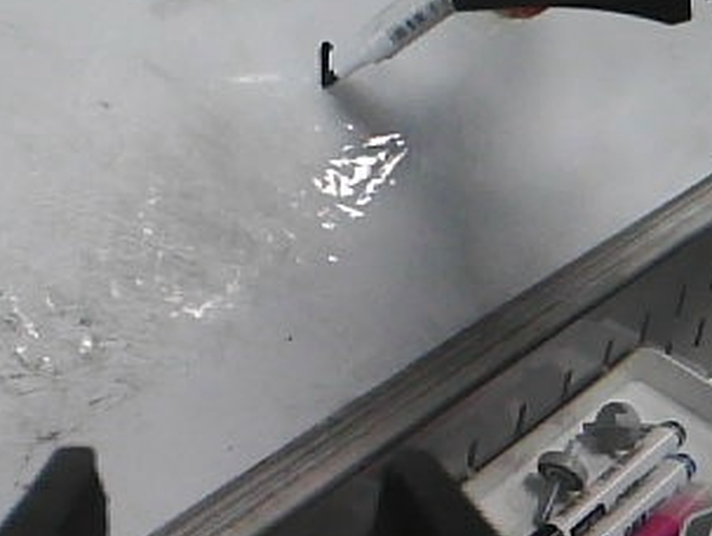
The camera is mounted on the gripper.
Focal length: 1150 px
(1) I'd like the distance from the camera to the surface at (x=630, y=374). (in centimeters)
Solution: 67.0 cm.
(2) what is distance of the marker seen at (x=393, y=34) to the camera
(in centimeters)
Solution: 40.8 cm.
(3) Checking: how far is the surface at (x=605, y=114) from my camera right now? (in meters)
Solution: 0.512 m.
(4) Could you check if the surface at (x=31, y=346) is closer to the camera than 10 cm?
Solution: No.
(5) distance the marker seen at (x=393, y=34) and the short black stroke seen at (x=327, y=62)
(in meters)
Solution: 0.026 m.
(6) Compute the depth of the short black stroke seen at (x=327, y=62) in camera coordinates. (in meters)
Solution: 0.415 m.
